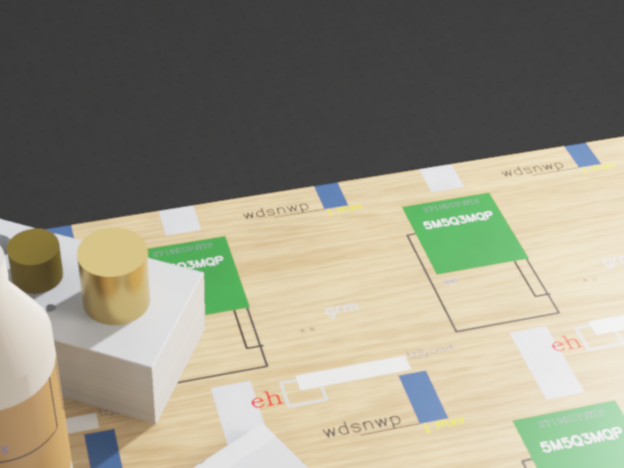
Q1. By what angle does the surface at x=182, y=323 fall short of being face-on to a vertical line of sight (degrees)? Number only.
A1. 89

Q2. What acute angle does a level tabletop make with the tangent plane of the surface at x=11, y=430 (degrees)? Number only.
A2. 90

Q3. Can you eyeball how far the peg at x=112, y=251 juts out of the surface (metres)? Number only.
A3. 0.037

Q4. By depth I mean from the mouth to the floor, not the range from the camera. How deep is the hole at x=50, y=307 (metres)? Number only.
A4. 0.006

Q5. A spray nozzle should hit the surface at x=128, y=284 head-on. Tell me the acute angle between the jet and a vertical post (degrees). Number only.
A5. 90

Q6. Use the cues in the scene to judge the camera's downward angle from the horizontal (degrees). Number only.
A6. 43

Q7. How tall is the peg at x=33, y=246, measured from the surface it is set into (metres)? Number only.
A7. 0.023

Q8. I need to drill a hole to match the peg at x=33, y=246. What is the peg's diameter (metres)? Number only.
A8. 0.029

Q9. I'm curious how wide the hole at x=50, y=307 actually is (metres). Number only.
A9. 0.006

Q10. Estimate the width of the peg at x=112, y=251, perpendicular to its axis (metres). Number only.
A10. 0.037

